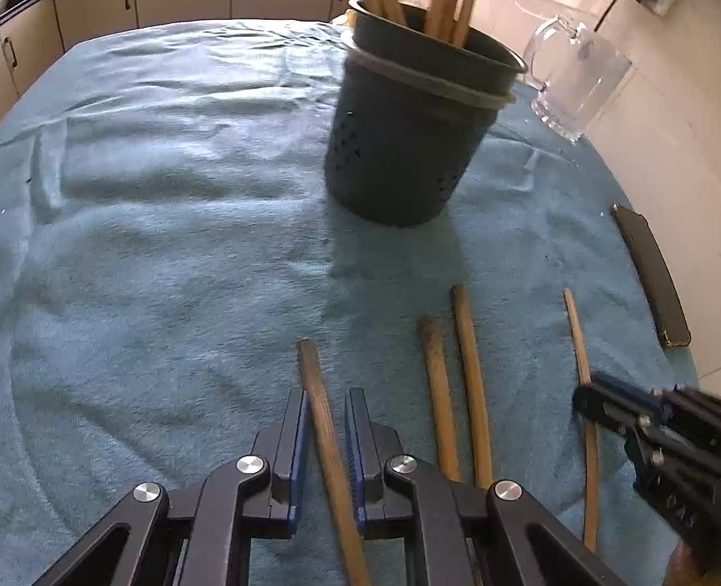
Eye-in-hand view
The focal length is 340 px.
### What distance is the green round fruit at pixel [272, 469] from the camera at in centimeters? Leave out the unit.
not visible

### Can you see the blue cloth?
yep

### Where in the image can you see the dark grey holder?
[413, 125]

